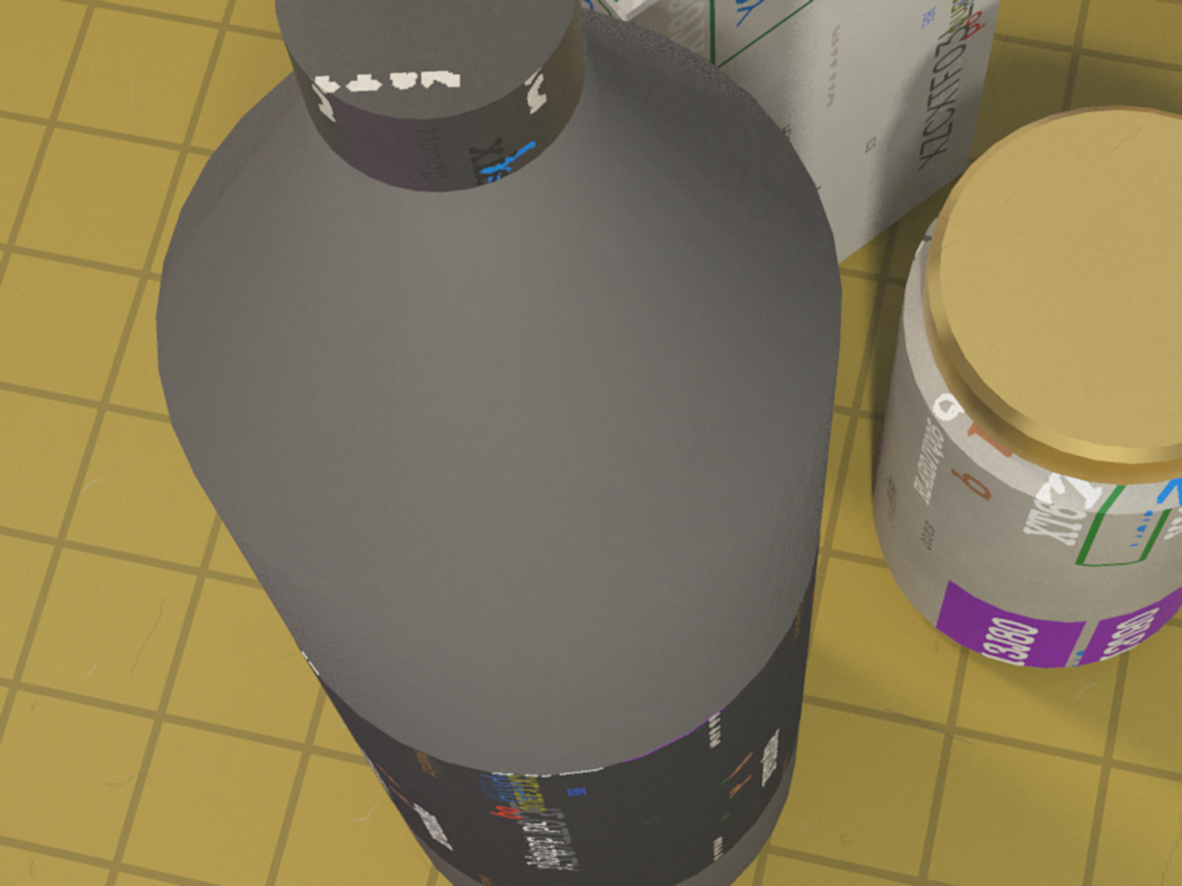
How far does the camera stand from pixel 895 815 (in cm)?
52.4

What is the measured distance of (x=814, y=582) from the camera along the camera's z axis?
1.311ft

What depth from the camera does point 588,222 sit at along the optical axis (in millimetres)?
266

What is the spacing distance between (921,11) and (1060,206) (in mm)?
68

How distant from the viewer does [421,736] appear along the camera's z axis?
364 mm

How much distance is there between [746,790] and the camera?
0.447 metres

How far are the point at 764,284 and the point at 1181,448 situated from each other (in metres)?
0.144

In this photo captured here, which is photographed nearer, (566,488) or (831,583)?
(566,488)

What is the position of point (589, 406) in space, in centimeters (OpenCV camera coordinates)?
(0.0, -0.4, 28.0)

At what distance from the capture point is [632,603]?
0.987 feet

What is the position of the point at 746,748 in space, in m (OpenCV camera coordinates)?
(0.026, 0.051, 0.416)

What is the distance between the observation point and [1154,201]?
0.430 meters

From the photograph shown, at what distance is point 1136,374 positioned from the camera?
0.419 meters

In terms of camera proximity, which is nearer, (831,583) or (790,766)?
(790,766)

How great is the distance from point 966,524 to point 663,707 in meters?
0.129

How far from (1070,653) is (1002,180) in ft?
0.414

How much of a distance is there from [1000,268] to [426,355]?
0.180 m

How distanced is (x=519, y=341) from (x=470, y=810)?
0.155m

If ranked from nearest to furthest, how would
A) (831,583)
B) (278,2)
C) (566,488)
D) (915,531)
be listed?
1. (278,2)
2. (566,488)
3. (915,531)
4. (831,583)

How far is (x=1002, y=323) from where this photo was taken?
0.423 meters

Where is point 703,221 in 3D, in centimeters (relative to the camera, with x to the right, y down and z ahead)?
(1.3, -2.5, 28.3)

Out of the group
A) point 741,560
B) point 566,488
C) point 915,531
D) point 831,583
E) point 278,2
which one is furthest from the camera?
point 831,583

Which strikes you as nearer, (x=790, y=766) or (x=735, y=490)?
(x=735, y=490)
